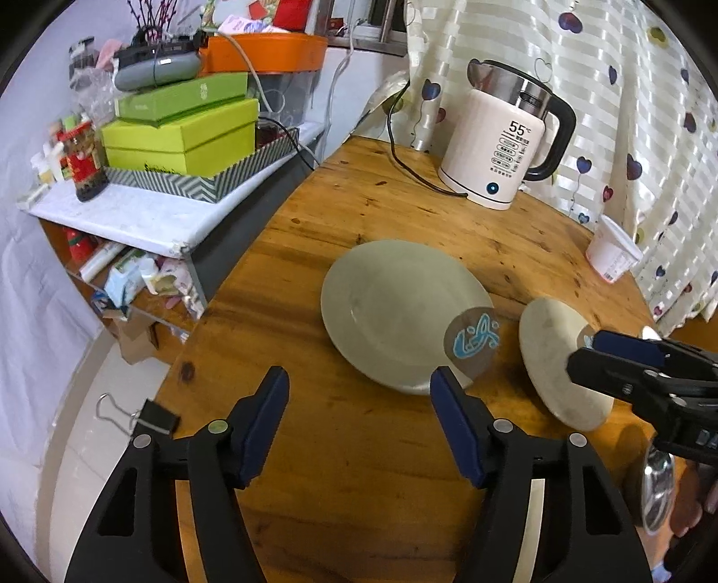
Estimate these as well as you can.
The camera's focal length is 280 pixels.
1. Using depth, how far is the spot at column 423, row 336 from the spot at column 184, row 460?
The segment joining the spot at column 423, row 336 and the spot at column 184, row 460 has a length of 0.182m.
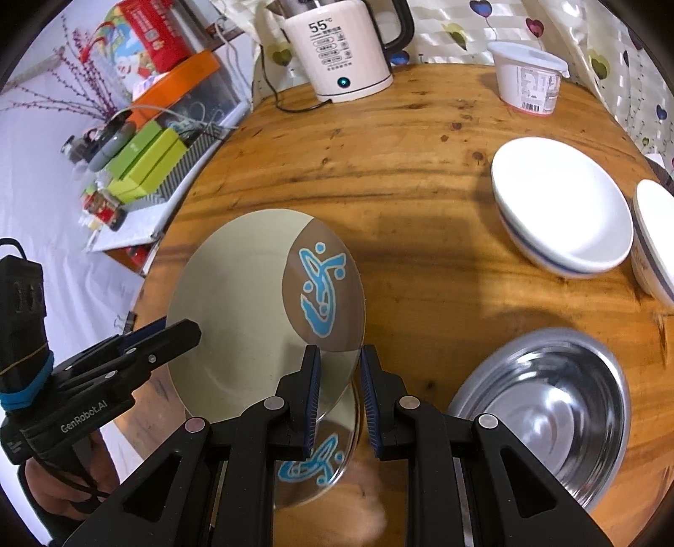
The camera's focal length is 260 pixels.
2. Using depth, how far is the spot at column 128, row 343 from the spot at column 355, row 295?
The segment joining the spot at column 128, row 343 and the spot at column 355, row 295 has a length of 0.169m.
